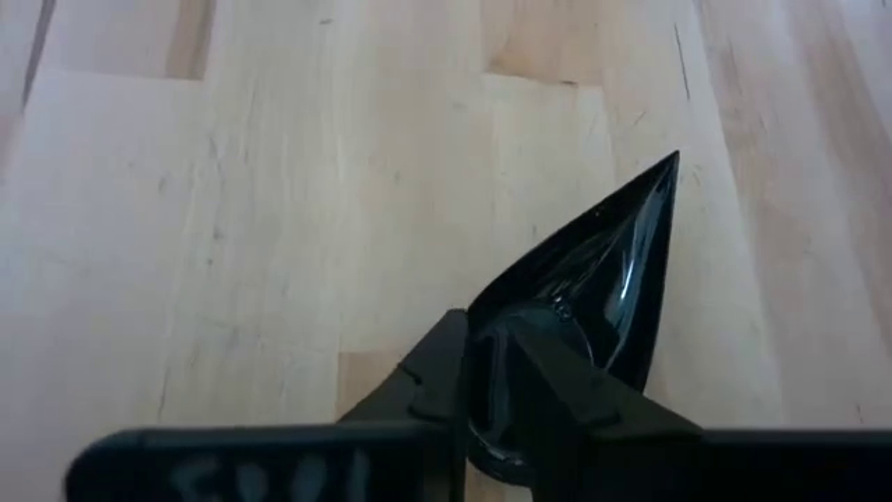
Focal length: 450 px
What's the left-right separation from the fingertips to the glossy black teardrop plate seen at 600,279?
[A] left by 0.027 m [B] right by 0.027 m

B

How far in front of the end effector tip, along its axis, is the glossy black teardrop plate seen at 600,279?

0.006 m.

